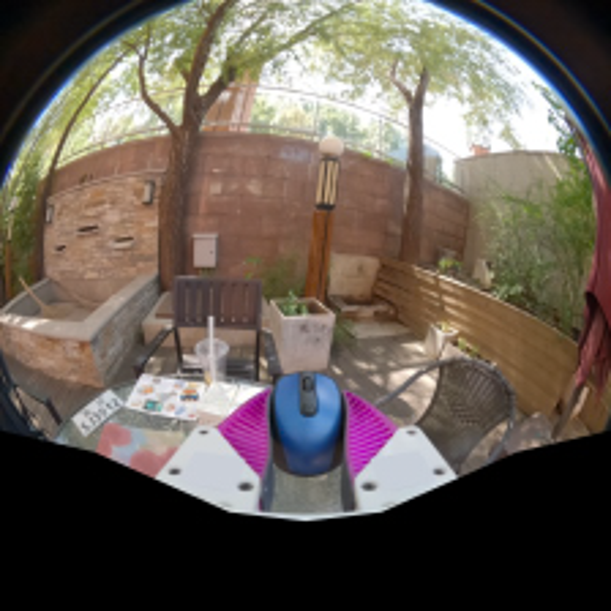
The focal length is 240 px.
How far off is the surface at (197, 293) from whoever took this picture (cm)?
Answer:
113.0
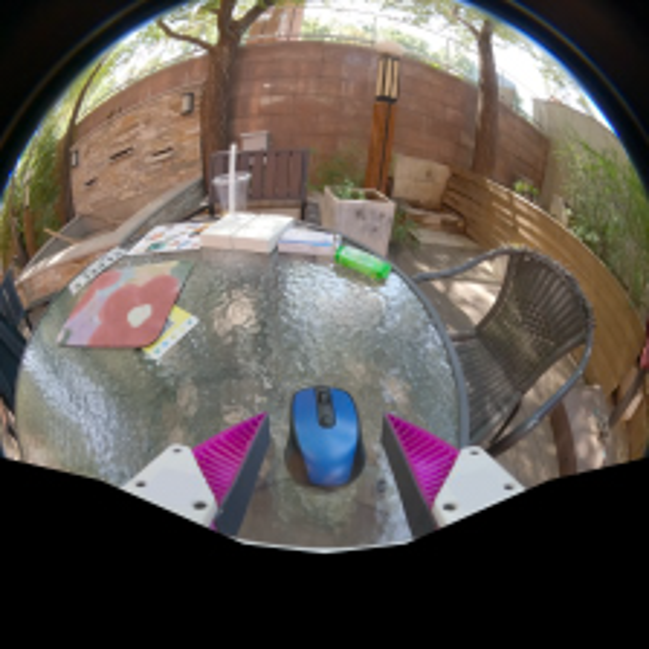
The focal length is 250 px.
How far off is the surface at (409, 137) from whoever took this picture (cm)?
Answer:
255.4
